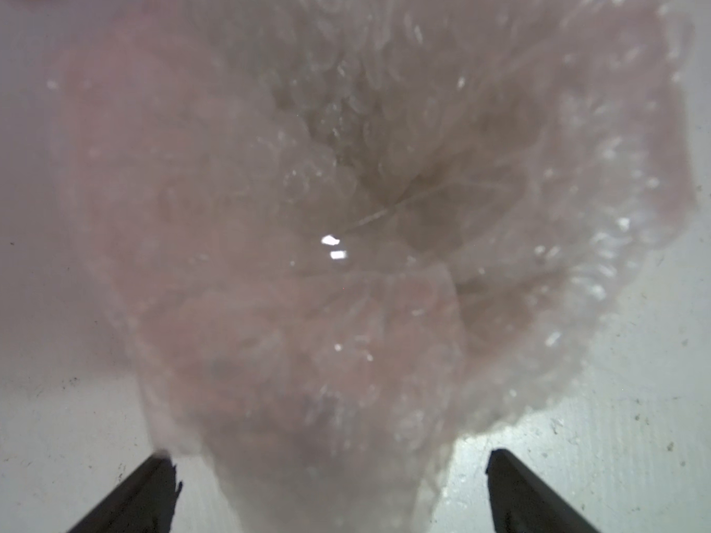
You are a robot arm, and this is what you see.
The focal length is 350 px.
lens-to-pixel 188,450 distance (millimeters) = 143
distance from camera to pixel 65,327 (millimeters) = 136
pixel 131,462 depth value (millimeters) = 141
d(pixel 131,462, pixel 96,234) (millimeters) = 92
pixel 96,234 camera depth (millimeters) = 136
distance from camera to pixel 143,10 (millimeters) = 136
sensor-to-pixel 77,344 distance (millimeters) = 137
